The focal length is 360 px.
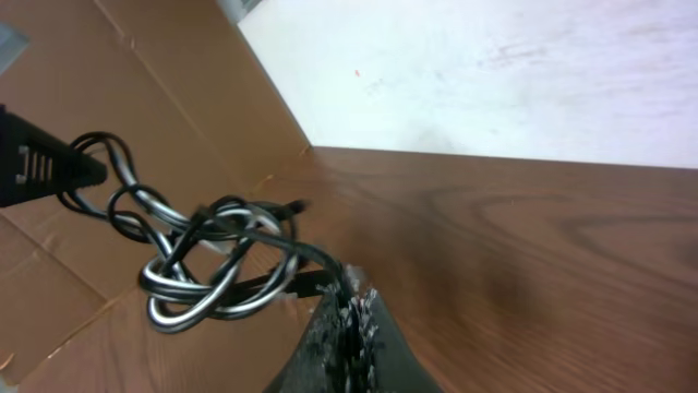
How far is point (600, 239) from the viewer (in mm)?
324

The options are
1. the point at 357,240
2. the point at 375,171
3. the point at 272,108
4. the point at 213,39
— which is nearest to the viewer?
the point at 357,240

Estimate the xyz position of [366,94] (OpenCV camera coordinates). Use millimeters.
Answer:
(39, -182, 645)

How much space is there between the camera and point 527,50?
37.8cm

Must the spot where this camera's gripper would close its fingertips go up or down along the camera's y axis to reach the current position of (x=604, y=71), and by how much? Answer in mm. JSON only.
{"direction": "up", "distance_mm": 153}

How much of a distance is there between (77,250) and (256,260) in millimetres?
423

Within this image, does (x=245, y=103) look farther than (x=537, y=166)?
Yes

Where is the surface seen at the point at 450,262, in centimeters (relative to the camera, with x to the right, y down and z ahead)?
(11.7, 7.5, 39.3)

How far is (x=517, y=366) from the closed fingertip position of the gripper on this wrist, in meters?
0.24

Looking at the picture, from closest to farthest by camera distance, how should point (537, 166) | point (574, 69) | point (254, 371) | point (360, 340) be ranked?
point (360, 340), point (574, 69), point (254, 371), point (537, 166)

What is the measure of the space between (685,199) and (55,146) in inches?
20.89

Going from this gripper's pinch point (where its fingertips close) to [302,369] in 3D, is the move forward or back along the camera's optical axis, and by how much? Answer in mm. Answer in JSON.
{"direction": "back", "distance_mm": 32}

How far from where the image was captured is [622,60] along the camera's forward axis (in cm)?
32.1

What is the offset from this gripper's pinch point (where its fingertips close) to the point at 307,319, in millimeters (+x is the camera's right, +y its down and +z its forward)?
(-47, 118, 340)

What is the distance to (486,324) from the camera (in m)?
0.31

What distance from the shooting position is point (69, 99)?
27.25 inches

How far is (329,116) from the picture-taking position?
2.623ft

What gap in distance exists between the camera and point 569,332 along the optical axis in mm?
274

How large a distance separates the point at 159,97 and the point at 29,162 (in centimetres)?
57.6

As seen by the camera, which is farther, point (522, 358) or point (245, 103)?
point (245, 103)

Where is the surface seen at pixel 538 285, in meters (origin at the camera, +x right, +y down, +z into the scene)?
(0.174, 0.082, 0.318)

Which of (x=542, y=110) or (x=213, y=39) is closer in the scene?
(x=542, y=110)

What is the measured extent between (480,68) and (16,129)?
45.2 centimetres

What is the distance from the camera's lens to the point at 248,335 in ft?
1.53

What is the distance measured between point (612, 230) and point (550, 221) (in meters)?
0.06

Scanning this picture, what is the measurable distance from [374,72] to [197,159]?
0.48 meters

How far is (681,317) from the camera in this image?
0.25 m
